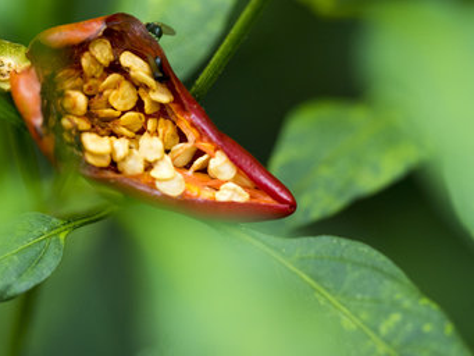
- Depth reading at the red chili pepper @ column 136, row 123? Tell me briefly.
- The red chili pepper @ column 136, row 123 sits about 170 mm away.
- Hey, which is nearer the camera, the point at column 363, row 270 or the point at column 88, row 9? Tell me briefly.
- It's the point at column 363, row 270.
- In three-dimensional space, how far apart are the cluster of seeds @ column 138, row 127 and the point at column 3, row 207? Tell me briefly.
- I get 46 mm.
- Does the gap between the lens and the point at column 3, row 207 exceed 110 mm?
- yes
